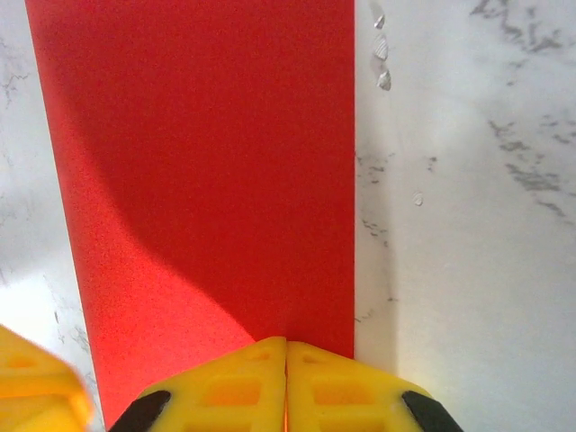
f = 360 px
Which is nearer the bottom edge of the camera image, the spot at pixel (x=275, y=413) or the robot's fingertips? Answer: The spot at pixel (x=275, y=413).
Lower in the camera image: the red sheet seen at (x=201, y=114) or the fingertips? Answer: The fingertips.
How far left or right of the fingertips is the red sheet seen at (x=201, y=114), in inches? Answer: Left 1.0in.
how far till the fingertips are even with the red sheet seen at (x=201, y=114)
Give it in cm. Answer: 2.8cm.
